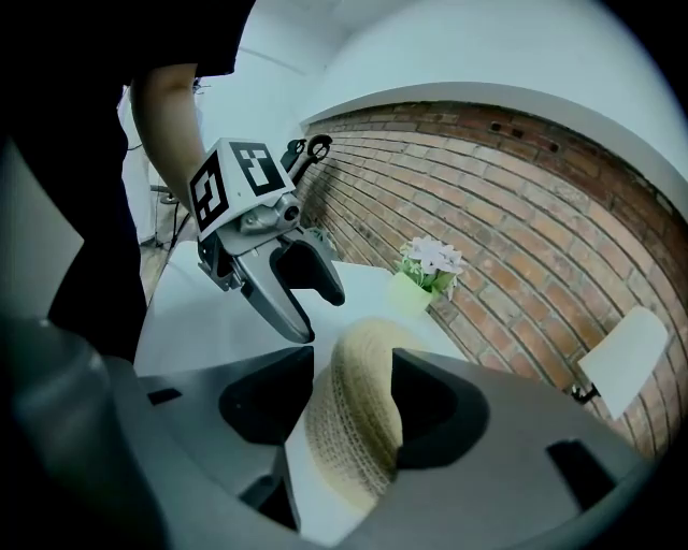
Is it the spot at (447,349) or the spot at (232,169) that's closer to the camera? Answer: The spot at (232,169).
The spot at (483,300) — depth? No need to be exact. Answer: Approx. 358 mm.
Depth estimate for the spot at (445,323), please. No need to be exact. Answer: Approx. 435 mm.
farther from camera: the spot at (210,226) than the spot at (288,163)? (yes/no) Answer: No.
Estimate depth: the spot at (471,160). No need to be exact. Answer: Approx. 380 mm.
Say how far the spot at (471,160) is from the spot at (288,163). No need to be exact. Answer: Approx. 1560 mm.
